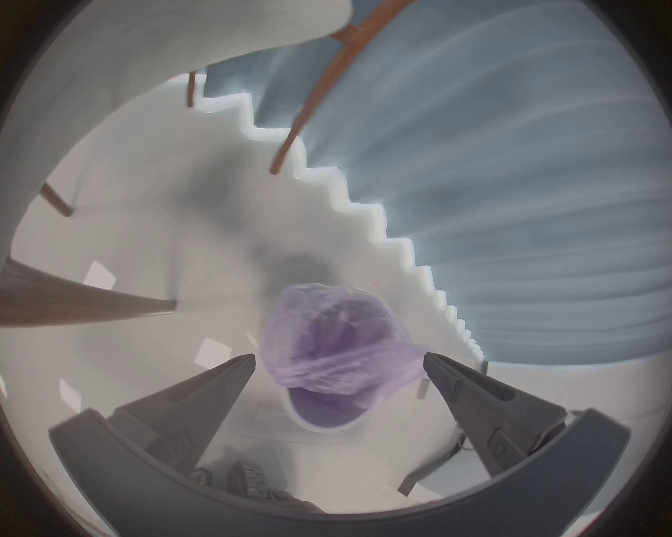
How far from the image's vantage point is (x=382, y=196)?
58.1 centimetres

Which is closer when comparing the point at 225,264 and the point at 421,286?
the point at 225,264

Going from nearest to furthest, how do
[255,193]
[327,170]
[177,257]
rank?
[177,257], [255,193], [327,170]

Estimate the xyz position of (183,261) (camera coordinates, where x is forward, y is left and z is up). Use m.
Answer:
(0.324, 0.332, 0.017)

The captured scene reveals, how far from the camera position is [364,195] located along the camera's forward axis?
550 millimetres

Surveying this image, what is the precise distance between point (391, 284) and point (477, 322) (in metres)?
0.786

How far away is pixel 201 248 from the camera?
348mm

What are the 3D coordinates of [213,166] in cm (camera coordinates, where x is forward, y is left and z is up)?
(37.1, 31.5, 26.4)

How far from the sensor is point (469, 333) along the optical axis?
3.661 feet

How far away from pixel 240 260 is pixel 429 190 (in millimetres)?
575

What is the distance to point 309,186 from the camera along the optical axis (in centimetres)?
52.3

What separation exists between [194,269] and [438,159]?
656 mm

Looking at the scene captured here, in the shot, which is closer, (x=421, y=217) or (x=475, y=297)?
(x=421, y=217)

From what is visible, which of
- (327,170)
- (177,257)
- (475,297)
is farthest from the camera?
(475,297)

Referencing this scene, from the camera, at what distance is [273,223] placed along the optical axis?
1.480ft

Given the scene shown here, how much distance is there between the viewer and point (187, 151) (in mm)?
337

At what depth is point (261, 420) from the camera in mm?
406

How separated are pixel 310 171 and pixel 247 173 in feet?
0.649

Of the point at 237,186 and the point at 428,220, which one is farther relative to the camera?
the point at 428,220

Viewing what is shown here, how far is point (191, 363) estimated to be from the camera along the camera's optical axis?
31.1cm

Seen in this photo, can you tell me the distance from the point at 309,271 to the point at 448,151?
1.604ft

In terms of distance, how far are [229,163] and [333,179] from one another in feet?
1.084

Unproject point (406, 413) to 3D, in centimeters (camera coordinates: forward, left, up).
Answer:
(73.1, -35.6, -73.1)
